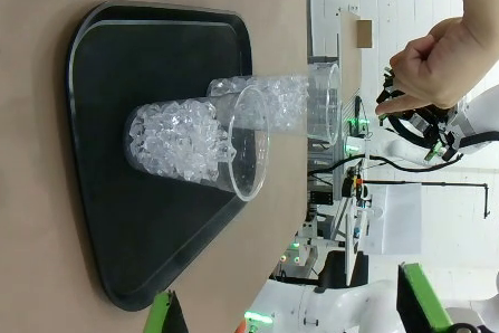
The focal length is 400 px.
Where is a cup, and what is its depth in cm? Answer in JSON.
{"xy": [207, 141], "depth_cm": 28.9}
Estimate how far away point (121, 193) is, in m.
0.322
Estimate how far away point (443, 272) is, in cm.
369.9
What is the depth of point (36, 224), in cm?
23.6
